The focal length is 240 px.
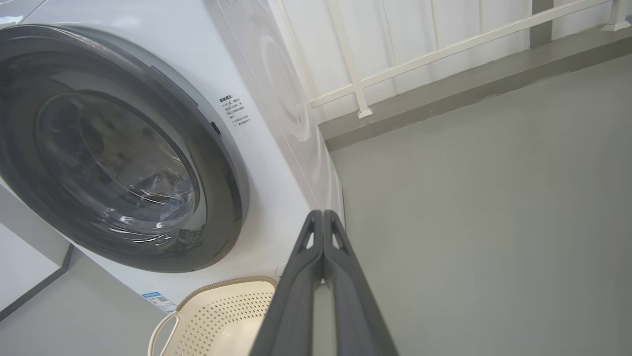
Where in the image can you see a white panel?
(24,252)

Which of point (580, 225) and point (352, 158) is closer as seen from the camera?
point (580, 225)

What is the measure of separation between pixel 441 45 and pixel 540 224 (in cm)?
99.7

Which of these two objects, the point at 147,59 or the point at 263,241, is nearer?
the point at 147,59

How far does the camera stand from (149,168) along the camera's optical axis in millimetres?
454

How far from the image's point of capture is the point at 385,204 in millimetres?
811

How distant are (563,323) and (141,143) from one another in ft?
2.58

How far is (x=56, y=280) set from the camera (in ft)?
4.71

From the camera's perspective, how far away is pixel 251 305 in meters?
0.63

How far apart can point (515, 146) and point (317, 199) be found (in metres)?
0.72

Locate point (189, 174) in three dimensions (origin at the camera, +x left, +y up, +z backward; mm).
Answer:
(213, 40, -416)

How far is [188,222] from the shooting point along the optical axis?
1.614 feet

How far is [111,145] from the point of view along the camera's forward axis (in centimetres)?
42.2

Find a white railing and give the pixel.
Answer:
(395, 69)

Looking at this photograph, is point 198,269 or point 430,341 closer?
point 430,341

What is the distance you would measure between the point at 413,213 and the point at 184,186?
2.011 ft

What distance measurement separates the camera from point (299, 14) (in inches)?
43.55

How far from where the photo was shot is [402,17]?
3.575 feet

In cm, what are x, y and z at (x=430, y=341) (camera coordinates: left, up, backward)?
(-22.5, -27.6, -45.4)
